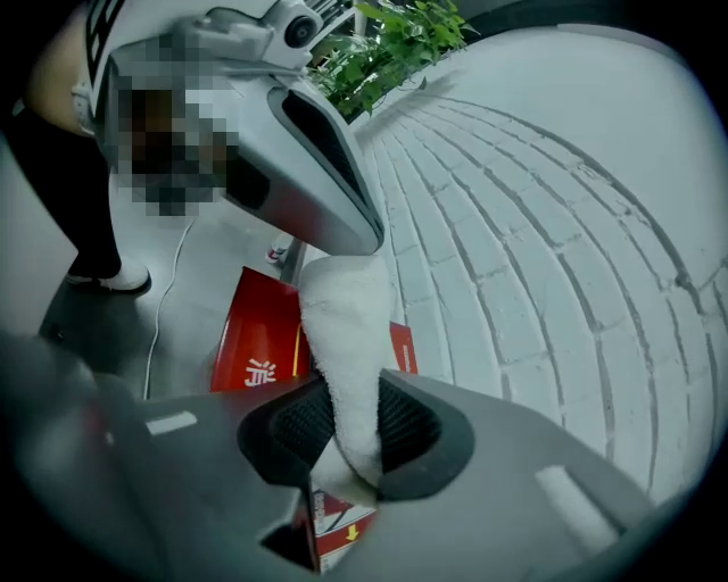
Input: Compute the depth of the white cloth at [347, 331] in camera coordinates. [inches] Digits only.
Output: 3.6
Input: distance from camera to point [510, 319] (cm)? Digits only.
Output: 17.9
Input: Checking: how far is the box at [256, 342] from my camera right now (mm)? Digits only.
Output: 87
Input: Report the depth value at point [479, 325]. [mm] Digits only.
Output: 205
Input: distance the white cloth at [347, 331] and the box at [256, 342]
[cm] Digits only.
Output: 5.4
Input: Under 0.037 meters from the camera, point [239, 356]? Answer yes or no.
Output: No
